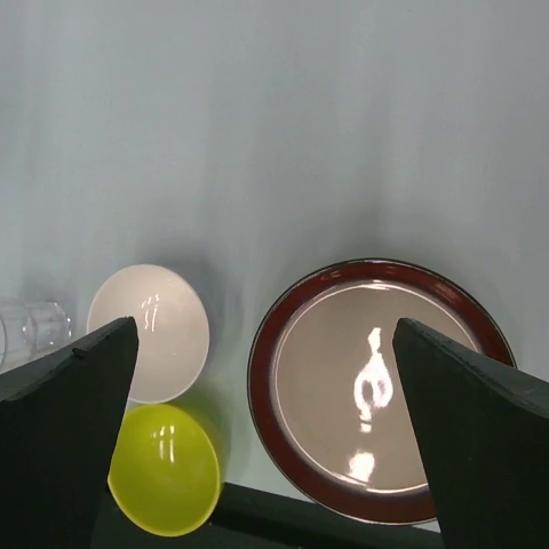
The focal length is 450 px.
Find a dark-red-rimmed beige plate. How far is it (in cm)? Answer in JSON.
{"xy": [325, 394], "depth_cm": 37.3}
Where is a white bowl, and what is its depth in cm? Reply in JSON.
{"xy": [152, 294], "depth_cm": 42.2}
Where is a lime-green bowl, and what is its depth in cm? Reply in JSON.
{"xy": [165, 477], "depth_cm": 40.4}
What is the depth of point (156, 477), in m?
0.404
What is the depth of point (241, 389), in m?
0.408
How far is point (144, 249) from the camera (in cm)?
44.6
